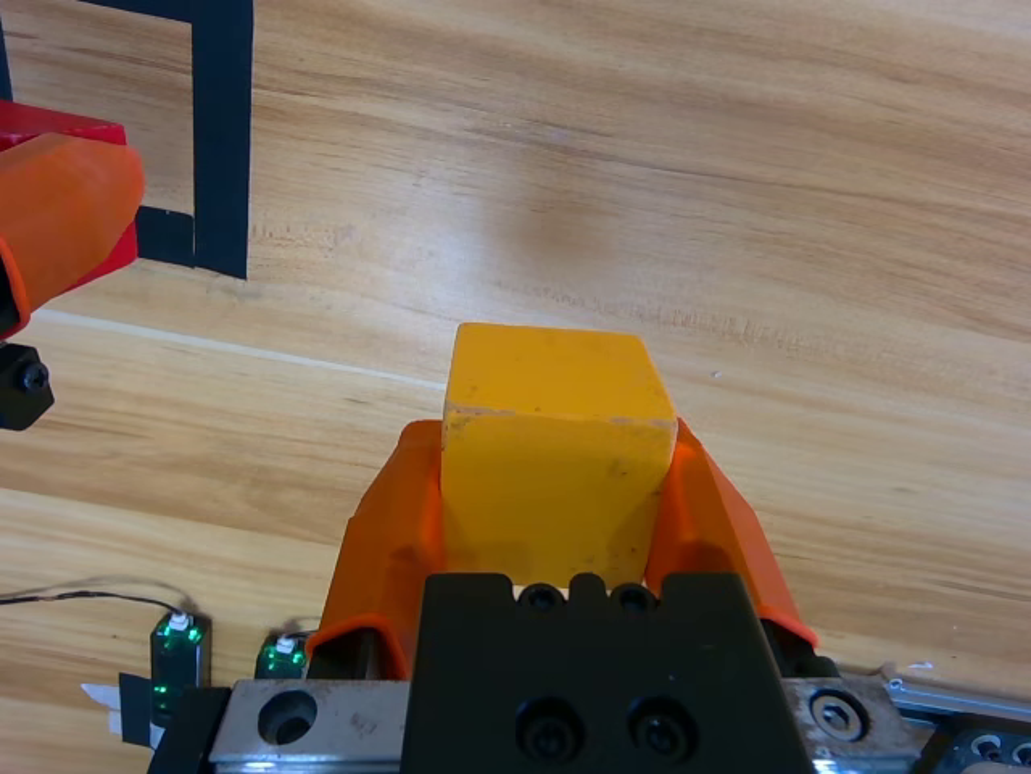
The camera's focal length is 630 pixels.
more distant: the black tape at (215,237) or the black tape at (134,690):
The black tape at (134,690).
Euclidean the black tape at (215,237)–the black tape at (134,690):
26 centimetres.
